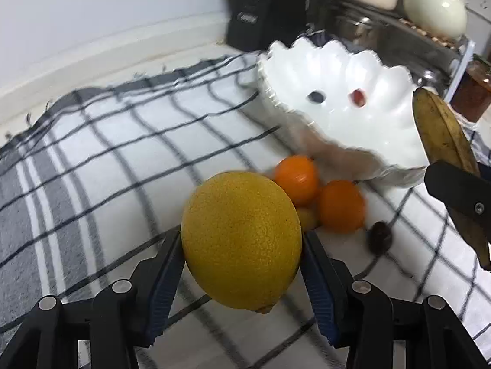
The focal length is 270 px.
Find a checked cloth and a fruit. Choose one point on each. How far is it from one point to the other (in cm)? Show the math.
Checked cloth: at (82, 195), depth: about 22.1 cm
Fruit: at (240, 222), depth: about 9.7 cm
Offset across the image: about 15.2 cm
Depth offset = 22.1 - 9.7 = 12.4 cm
Total distance = sqrt(offset across the image^2 + depth offset^2) = sqrt(15.2^2 + 12.4^2) = 19.6 cm
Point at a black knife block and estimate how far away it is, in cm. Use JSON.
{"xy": [266, 17], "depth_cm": 41.1}
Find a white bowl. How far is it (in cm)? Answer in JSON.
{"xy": [373, 140], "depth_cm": 32.0}
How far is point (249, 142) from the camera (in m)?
0.30
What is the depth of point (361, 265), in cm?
20.1
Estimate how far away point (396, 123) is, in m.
0.35
